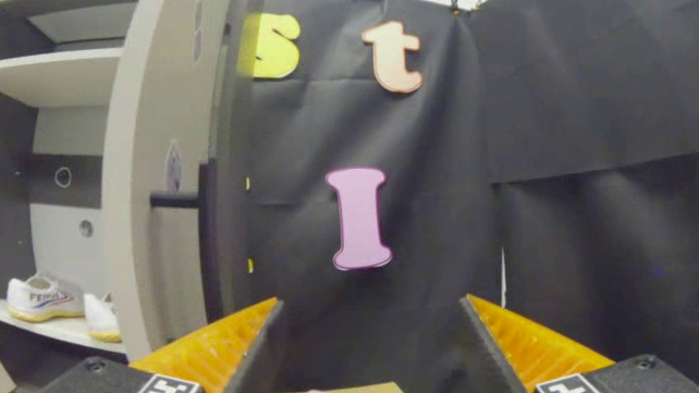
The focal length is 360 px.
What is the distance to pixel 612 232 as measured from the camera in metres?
0.641

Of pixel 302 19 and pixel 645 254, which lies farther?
pixel 302 19

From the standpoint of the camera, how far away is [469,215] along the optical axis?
100.3 centimetres

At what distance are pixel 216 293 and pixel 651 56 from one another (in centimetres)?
89.1

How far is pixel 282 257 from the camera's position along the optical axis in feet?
2.943

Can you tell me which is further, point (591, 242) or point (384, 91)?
point (384, 91)

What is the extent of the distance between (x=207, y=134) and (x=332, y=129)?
0.613 meters

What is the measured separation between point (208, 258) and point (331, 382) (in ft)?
3.080

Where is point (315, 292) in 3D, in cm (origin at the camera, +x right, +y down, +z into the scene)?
(-9.4, 29.5, 91.2)

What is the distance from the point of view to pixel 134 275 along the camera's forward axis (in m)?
0.137

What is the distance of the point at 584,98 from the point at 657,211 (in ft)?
1.193

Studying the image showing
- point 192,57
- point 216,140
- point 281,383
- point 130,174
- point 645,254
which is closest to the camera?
point 130,174

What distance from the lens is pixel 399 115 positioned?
0.990m

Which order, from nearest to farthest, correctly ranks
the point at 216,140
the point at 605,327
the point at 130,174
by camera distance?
the point at 130,174, the point at 216,140, the point at 605,327

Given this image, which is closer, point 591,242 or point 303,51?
point 591,242

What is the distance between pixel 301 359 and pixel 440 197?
669mm

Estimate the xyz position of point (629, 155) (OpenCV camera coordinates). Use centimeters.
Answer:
(62.0, -8.9, 58.5)

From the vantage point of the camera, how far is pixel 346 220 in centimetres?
92.2

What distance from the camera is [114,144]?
133 millimetres

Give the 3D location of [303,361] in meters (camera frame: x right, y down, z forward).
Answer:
(-0.135, 0.537, 0.888)

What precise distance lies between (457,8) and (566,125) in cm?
70.1

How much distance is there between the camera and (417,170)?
0.991 meters

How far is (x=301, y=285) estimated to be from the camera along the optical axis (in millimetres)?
904
